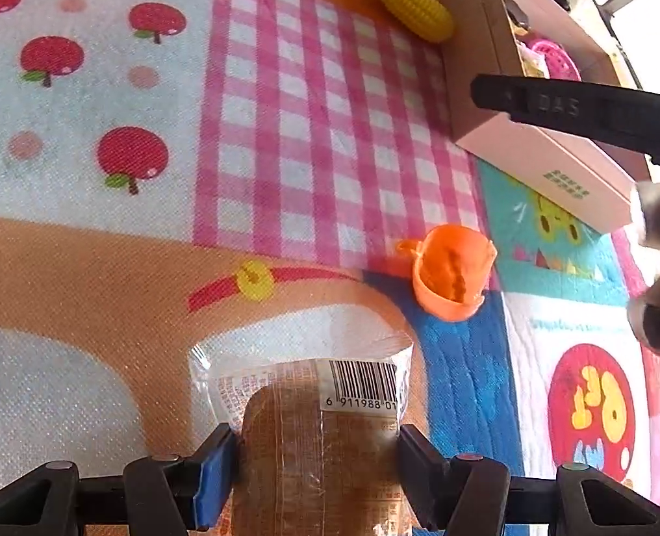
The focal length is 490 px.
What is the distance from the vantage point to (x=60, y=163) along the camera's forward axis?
6.60 inches

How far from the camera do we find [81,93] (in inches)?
7.13

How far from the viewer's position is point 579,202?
1.168ft

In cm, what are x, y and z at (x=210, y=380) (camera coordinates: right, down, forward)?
(-4.5, 4.1, 17.4)

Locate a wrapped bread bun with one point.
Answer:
(314,442)

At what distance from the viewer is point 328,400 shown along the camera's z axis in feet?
0.404

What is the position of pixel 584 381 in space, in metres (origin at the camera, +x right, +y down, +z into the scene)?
(0.184, 0.077, 0.308)

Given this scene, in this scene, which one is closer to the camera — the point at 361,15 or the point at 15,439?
the point at 15,439

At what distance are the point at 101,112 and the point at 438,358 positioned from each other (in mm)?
200

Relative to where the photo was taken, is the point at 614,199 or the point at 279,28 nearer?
the point at 279,28

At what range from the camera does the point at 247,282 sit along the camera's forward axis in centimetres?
19.8

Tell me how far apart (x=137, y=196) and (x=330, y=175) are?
99 millimetres

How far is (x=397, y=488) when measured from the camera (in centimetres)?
12.1

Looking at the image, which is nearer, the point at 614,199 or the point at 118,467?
the point at 118,467

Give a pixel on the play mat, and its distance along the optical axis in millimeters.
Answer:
(54, 228), 159 millimeters

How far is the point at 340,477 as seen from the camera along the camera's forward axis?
0.386 feet

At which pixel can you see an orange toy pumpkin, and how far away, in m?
(451, 271), 0.259 m

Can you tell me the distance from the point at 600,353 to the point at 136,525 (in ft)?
1.177

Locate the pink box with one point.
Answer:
[541, 150]

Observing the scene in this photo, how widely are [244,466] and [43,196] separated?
0.125m

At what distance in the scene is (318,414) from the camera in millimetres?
122
